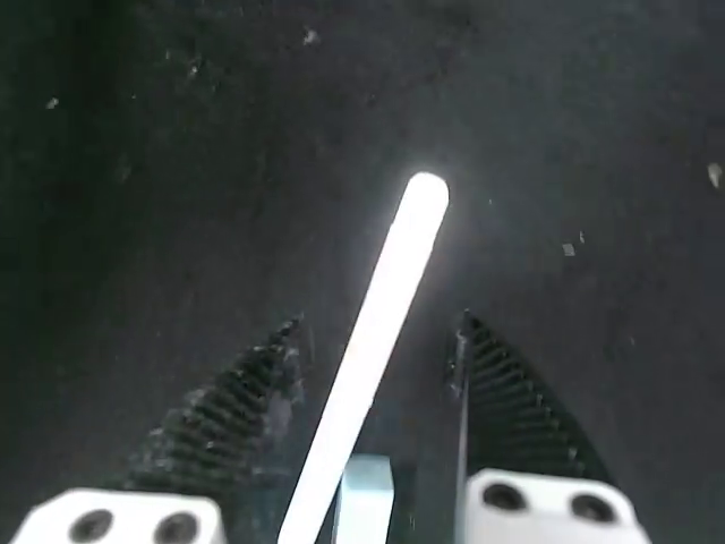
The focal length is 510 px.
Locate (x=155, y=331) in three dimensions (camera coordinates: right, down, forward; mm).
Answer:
(-66, 17, 151)

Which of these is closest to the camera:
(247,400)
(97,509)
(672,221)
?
(97,509)

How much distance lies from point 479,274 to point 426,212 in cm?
2.5

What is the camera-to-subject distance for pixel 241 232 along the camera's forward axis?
5.55 inches

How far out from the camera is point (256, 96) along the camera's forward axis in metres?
0.13

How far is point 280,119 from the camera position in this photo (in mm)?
129

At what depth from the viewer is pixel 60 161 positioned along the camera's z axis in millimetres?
133

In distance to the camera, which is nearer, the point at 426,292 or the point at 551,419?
the point at 551,419

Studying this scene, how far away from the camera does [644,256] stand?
14.5 centimetres

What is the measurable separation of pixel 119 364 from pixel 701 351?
0.18 metres

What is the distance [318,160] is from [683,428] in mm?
144

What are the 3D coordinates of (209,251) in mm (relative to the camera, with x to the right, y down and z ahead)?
(-47, -6, 143)

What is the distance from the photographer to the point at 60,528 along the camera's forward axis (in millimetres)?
70

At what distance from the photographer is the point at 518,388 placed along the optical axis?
104mm

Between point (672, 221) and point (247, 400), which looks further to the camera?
point (672, 221)

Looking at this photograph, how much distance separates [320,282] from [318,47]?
6.2 cm

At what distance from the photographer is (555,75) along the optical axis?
128 millimetres

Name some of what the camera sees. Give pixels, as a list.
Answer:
- white stick (374, 341)
